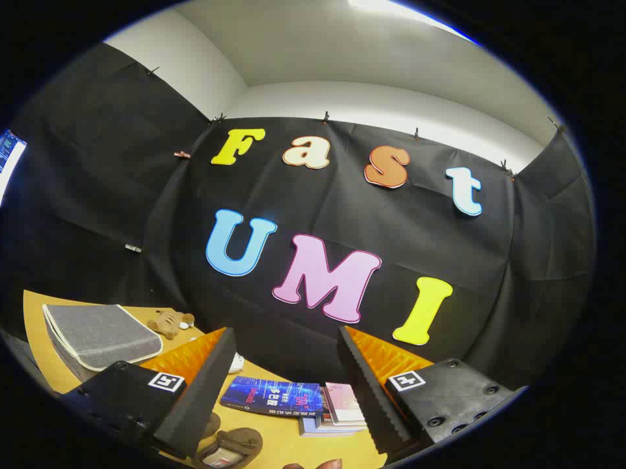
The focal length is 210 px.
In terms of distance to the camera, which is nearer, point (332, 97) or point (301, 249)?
point (301, 249)

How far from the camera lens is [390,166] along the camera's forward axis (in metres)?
0.91

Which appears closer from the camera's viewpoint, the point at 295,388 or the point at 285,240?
the point at 295,388

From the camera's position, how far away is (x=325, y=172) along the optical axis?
3.159 feet

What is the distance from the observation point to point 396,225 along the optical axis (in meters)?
0.83

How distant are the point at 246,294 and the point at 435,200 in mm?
948

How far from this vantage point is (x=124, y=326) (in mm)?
327

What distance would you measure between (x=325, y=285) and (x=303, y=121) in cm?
104.3

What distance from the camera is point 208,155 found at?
117.8 centimetres

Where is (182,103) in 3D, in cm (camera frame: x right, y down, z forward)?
(-86.3, -107.3, 99.7)

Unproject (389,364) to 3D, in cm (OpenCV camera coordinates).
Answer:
(4.2, 7.6, 8.6)

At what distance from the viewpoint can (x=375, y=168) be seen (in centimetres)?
92.4

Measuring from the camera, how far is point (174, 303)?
94.3cm

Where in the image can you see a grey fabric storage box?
[96, 339]

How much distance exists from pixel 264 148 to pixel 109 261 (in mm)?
1170

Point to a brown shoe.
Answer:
(229, 450)

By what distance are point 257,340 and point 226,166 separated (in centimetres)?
106.1

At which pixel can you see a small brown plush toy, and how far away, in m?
(169, 322), 0.650 m

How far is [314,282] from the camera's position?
824mm

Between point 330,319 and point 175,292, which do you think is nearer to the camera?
point 330,319
